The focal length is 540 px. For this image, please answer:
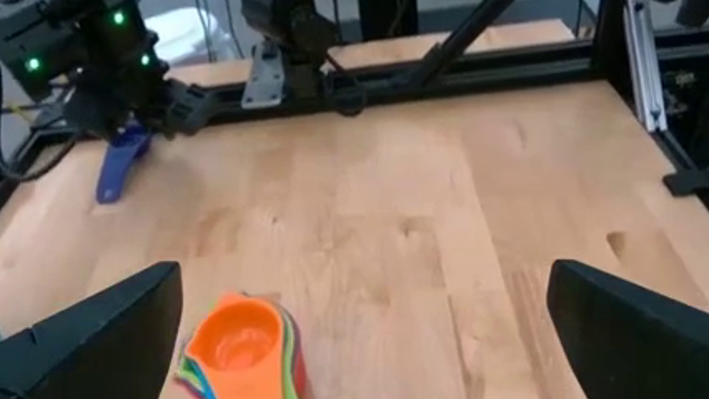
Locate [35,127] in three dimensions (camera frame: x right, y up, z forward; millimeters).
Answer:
(-433, 98, 700)

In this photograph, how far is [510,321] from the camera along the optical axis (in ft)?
1.377

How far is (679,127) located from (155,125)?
0.630m

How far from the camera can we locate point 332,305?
450 mm

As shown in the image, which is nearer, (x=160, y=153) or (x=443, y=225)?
(x=443, y=225)

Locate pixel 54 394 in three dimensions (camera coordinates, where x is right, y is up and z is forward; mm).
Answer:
(-37, -24, 63)

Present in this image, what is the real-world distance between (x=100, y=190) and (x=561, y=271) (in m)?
0.592

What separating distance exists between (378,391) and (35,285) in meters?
0.352

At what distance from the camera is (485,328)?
0.418 m

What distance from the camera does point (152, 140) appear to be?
67.6 centimetres

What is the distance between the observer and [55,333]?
0.233 feet

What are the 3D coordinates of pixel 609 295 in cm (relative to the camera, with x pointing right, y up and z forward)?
(4.2, -1.6, 9.1)

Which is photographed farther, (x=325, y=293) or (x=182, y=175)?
(x=182, y=175)

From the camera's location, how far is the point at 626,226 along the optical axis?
483 mm

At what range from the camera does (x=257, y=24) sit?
60.5cm

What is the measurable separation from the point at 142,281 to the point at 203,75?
0.751 m

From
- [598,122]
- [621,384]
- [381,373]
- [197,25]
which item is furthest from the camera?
[197,25]

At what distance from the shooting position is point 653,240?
0.468 metres

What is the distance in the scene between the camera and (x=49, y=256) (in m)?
0.533

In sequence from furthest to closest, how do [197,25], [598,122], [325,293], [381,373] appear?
1. [197,25]
2. [598,122]
3. [325,293]
4. [381,373]

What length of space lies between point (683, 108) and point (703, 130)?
0.038 metres

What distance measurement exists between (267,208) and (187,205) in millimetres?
92

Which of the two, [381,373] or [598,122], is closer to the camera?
[381,373]
